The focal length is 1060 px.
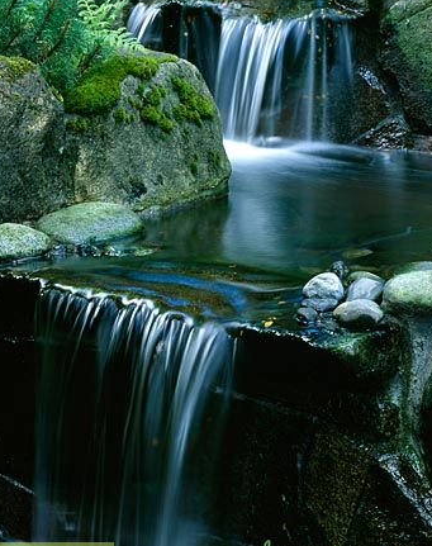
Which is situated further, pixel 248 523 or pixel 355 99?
pixel 355 99

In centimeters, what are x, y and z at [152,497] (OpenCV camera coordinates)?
(-27, 97, 453)

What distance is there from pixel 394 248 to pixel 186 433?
1754mm

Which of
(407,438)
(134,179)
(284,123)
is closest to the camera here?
(407,438)

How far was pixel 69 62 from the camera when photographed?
245 inches

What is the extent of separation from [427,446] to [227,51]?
5.90 m

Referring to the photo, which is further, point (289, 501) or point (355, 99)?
point (355, 99)

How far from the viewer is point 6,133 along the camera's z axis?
216 inches

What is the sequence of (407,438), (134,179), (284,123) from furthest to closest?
(284,123) > (134,179) > (407,438)

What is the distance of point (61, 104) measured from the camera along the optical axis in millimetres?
5946

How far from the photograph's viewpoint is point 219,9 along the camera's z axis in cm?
941

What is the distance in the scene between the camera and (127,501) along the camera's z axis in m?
4.62

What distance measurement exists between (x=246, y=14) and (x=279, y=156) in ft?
4.97

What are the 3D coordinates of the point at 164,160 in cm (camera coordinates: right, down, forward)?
(-32, -69, 662)

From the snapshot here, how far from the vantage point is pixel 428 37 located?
882 cm

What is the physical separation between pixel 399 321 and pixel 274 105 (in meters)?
5.04

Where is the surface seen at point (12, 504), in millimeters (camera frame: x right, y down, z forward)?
(-993, 1127, 5102)

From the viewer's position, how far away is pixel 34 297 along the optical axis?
16.2 ft

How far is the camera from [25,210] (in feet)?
18.7

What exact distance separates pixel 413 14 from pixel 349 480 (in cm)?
576

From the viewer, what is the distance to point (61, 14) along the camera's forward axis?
6082 mm

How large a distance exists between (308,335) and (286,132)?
5.13 metres
